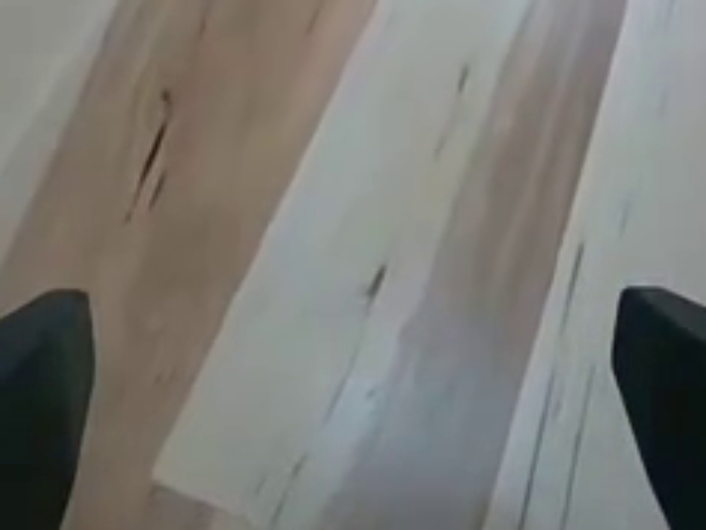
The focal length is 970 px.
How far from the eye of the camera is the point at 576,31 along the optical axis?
17.8 centimetres

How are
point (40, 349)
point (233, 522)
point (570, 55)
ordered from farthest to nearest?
1. point (570, 55)
2. point (233, 522)
3. point (40, 349)

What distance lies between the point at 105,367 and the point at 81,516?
21mm

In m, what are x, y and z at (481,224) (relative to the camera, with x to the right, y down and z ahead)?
(0.020, -0.007, 0.156)

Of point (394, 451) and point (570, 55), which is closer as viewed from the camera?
point (394, 451)

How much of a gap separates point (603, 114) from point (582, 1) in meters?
0.026

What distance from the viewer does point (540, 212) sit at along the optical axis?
158 mm

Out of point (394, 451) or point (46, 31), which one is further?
point (46, 31)

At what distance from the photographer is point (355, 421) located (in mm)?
139

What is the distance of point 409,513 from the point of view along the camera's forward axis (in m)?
0.134

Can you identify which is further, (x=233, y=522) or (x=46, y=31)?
(x=46, y=31)

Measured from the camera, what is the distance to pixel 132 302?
14.3 centimetres

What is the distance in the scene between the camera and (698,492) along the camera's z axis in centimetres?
9.5

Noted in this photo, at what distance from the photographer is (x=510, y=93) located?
17.0cm

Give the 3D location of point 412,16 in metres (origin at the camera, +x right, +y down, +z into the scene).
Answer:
(0.011, -0.046, 0.176)

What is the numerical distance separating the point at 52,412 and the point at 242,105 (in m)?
0.083

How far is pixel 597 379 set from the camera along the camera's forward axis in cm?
14.6

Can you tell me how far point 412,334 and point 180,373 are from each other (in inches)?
1.36

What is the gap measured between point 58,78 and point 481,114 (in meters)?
0.073

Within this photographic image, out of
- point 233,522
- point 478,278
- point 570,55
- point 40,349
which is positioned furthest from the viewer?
point 570,55

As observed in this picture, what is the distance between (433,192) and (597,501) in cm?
5.2

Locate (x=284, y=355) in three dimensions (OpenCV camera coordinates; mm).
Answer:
(-10, 13, 142)

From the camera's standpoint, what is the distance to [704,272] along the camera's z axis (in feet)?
0.514
